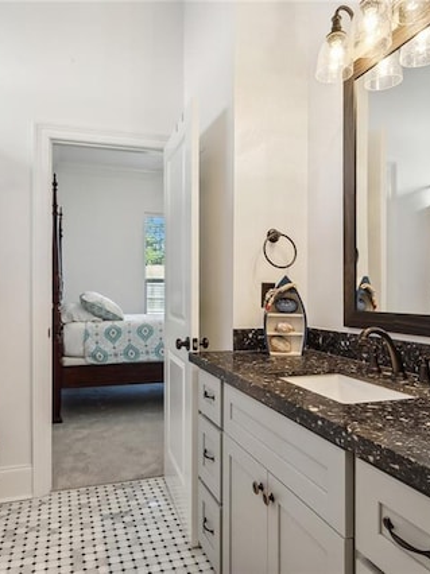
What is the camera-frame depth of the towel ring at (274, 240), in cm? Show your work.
Edge pixels: (277, 229), (277, 269)
Real span parallel to the image plane ≈ 19.1 cm
Apparent span = 269 − 229 = 40 px
Focal length ≈ 410 px
Distance = focal length × real span / apparent span = 410 × 19.1 / 40 = 195.8 cm
